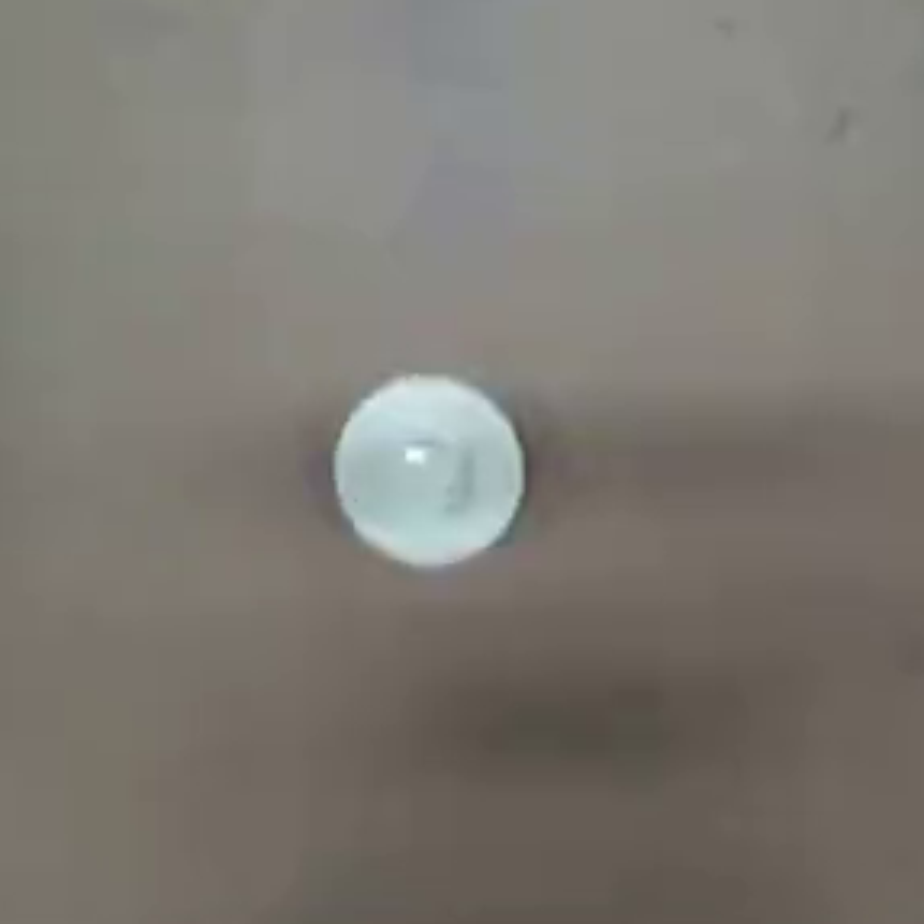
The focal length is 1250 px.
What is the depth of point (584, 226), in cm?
38.3
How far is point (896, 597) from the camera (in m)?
0.42
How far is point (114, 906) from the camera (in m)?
0.45
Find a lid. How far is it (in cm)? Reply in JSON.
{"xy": [433, 468], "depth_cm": 39.7}
